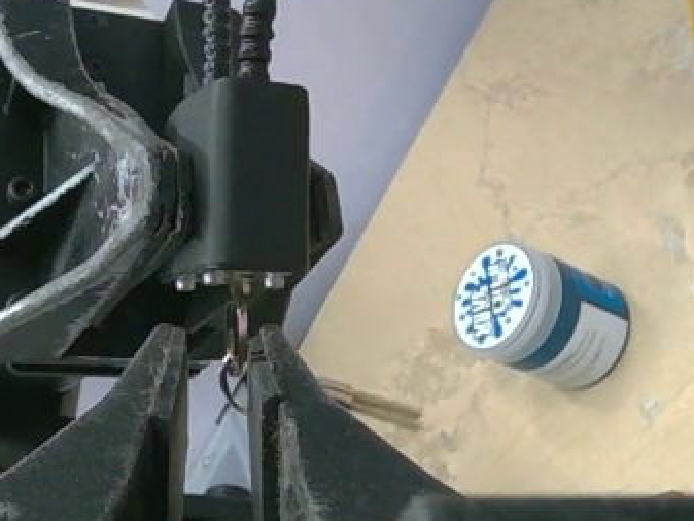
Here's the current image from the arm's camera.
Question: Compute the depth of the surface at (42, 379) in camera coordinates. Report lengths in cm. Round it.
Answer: 32 cm or so.

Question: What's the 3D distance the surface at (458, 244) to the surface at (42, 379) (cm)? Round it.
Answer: Close to 39 cm.

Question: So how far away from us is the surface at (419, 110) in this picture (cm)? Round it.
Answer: Depth: 78 cm.

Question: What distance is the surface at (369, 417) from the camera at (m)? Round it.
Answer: About 0.67 m from the camera.

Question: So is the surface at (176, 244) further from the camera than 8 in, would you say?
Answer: No.

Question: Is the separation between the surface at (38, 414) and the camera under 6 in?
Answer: No.

